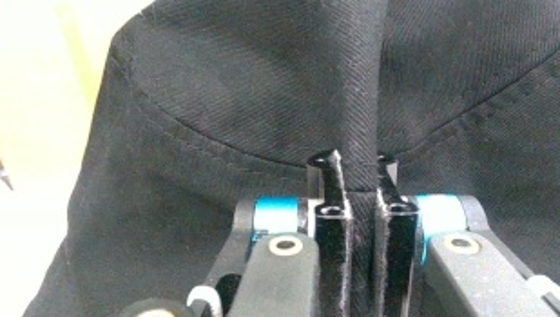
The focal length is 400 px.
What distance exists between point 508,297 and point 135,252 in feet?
0.517

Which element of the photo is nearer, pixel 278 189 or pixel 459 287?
pixel 459 287

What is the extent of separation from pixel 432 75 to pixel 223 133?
0.295ft

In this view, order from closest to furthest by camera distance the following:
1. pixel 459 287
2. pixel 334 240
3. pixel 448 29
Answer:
pixel 459 287, pixel 334 240, pixel 448 29

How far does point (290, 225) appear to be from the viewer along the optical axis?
9.1 centimetres

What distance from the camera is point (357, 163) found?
0.353 feet

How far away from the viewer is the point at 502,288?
0.061m

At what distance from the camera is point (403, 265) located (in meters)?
0.088

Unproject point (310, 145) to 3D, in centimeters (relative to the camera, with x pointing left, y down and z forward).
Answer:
(-1.2, -0.5, 15.3)

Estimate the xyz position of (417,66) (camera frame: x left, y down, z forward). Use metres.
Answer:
(-0.057, -0.038, 0.161)

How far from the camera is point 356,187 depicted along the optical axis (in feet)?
0.344

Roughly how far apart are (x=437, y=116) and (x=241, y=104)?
8.2cm

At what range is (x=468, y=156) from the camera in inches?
6.29

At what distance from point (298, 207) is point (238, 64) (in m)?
0.089

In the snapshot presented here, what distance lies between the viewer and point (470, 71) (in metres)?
0.159

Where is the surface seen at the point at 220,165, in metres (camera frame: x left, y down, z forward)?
(0.024, 0.003, 0.163)

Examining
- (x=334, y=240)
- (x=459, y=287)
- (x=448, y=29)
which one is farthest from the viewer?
(x=448, y=29)

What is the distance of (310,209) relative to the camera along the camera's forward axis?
0.304 ft

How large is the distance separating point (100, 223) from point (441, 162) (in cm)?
15.3

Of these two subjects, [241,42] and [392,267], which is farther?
[241,42]

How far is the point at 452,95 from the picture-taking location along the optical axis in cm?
16.1

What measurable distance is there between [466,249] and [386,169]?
0.142 ft

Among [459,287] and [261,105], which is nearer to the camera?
[459,287]
